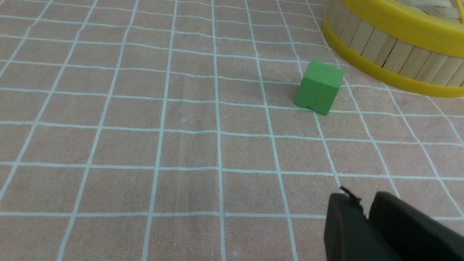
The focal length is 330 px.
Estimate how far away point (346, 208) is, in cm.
10.2
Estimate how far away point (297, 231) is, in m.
0.232
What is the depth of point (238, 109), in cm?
31.2
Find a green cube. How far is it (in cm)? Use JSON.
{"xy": [318, 87], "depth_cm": 30.9}
